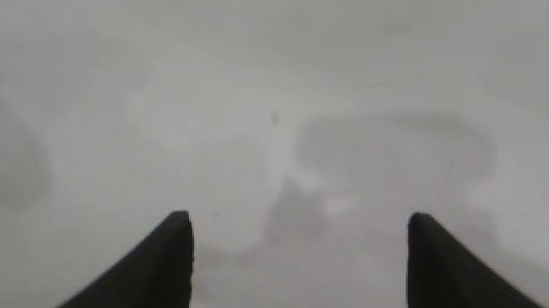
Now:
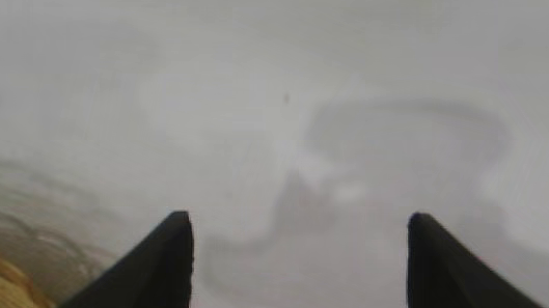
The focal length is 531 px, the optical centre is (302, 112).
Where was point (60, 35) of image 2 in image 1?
[51, 49]
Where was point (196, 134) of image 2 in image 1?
[187, 146]
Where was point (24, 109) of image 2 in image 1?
[14, 123]
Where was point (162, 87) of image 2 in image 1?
[153, 100]
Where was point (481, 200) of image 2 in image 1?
[469, 210]
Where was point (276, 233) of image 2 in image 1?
[267, 245]
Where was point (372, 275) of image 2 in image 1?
[363, 286]
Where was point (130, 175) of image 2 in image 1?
[120, 188]
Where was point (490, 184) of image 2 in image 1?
[478, 193]
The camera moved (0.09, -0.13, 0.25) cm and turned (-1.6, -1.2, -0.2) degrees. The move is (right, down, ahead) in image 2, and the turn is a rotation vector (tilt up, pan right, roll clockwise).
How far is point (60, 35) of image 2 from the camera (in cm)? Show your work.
Same point in image 1: (51, 49)
Lens distortion: small
Without the rotation = (51, 49) rotated by (1.6, 1.2, 0.2) degrees = (64, 34)
Parallax in x = 64 - 60 = 4 px, too small to triangulate
Depth by eye ~ 26.7 cm
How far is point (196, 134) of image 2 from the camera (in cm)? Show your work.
Same point in image 1: (187, 146)
Lens distortion: small
Without the rotation = (187, 146) rotated by (1.6, 1.2, 0.2) degrees = (199, 131)
Parallax in x = 199 - 196 = 3 px, too small to triangulate
Depth by eye ~ 24.5 cm
